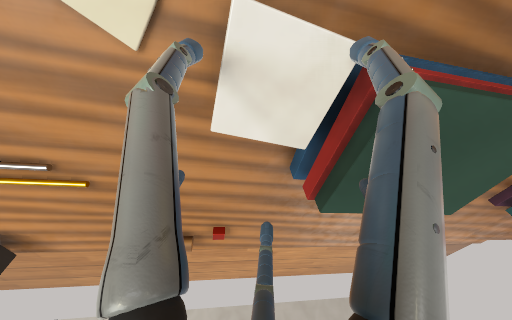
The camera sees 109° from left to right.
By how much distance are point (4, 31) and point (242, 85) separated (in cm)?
27.1

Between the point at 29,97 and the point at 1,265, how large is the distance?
1.528 ft

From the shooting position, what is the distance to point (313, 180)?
0.291m

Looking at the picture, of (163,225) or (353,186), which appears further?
(353,186)

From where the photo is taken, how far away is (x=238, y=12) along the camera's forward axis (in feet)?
0.414

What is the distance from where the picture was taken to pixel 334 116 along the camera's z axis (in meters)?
0.264

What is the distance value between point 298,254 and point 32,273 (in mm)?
3567

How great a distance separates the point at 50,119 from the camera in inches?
10.36

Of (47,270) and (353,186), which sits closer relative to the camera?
(353,186)

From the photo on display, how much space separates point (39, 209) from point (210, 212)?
0.352m

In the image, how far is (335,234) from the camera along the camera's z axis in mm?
597

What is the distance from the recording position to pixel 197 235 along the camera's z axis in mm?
519

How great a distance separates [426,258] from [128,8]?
0.936ft

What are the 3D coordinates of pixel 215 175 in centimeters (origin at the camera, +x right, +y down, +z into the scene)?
(-8.2, 3.1, 36.9)

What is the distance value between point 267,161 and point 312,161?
0.278ft

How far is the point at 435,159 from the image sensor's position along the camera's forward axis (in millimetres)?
46

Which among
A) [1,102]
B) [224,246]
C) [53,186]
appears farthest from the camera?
[224,246]

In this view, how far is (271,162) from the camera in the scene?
0.359m

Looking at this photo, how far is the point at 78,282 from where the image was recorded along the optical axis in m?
2.704

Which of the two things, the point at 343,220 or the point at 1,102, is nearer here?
the point at 1,102

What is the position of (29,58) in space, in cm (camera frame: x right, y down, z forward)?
(-26.5, -11.9, 21.4)

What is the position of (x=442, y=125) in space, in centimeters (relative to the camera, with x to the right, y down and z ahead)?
(19.6, -3.6, 19.2)

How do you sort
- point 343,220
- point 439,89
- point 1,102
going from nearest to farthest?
point 439,89 < point 1,102 < point 343,220
